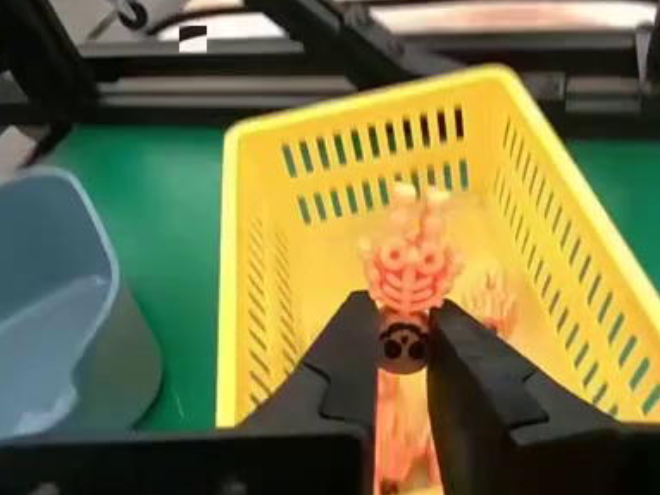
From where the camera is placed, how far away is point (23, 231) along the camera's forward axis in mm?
228

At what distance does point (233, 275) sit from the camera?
0.168 meters

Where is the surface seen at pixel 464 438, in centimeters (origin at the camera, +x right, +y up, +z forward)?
(1.9, -2.6, 7.7)

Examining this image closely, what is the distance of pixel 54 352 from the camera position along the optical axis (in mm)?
232

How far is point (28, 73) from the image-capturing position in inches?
12.79

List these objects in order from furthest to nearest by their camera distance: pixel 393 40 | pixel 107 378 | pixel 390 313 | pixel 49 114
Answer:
pixel 49 114 → pixel 393 40 → pixel 107 378 → pixel 390 313

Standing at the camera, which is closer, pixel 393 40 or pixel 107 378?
pixel 107 378

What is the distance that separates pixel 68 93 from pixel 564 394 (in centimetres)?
34.6

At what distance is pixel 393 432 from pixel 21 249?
16.7cm

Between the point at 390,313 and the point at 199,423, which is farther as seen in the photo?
the point at 199,423

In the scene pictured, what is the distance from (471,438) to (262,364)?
0.102 metres

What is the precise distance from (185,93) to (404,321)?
27.2cm

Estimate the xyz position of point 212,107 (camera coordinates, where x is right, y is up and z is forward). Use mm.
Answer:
(-66, 79, 313)

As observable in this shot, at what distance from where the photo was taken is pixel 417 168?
0.756ft

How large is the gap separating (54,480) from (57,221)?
0.701ft

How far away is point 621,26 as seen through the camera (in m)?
0.278

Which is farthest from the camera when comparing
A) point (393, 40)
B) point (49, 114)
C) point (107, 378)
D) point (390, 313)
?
point (49, 114)

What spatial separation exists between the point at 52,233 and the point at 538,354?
19.5cm

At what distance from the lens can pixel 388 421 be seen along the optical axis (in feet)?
0.607

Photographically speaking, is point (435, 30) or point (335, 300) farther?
point (435, 30)

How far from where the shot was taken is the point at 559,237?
178mm

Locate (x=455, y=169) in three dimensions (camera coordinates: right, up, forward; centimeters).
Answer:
(5.3, 3.3, 23.2)

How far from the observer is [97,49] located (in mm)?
369
